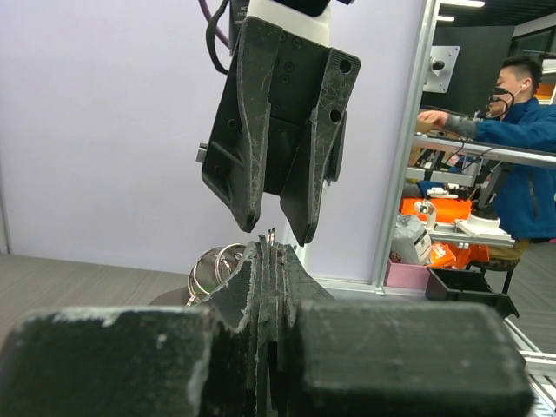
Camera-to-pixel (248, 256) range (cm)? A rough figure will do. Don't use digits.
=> Twelve centimetres.
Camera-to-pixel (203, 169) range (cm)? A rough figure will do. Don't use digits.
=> Twenty-two centimetres.
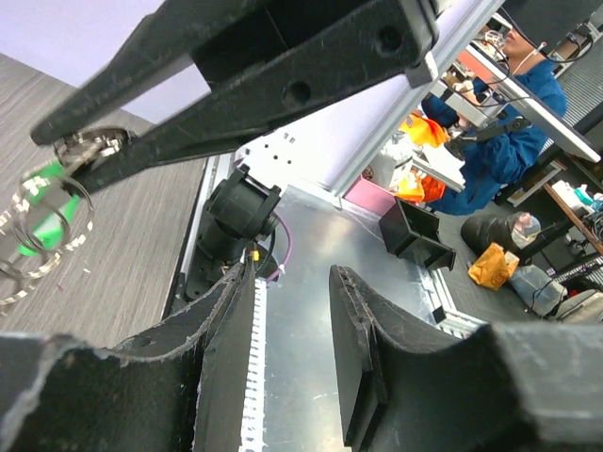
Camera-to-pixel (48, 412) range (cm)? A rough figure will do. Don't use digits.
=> Three centimetres.
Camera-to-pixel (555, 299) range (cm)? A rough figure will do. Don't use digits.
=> Three hundred fourteen centimetres.
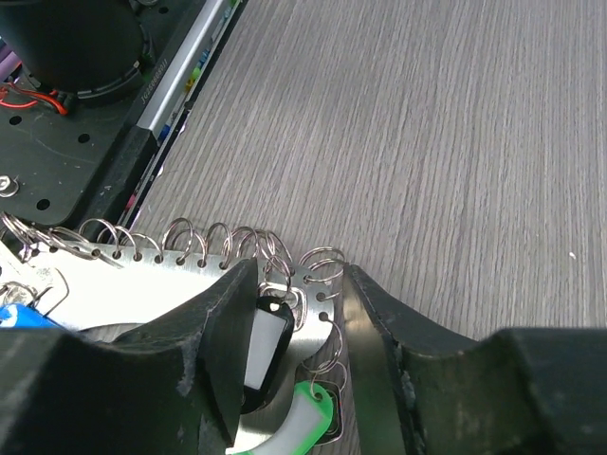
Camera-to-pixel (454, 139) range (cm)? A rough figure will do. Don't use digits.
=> Twenty-one centimetres.
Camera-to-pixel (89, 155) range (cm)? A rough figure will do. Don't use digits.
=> Nineteen centimetres.
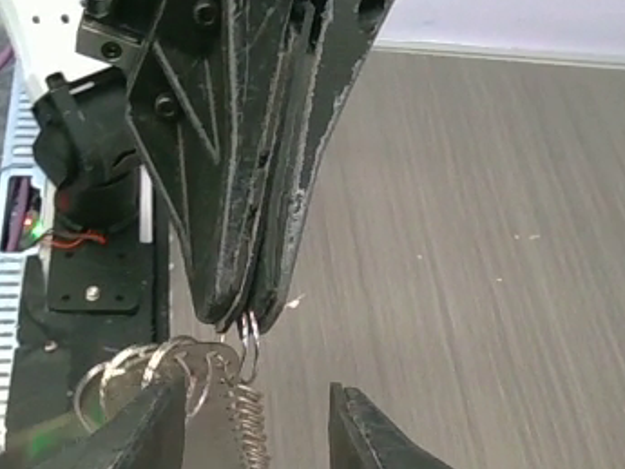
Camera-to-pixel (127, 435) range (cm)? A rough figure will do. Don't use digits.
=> Ten centimetres.
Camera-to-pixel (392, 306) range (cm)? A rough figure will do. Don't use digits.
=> Fifty-nine centimetres.
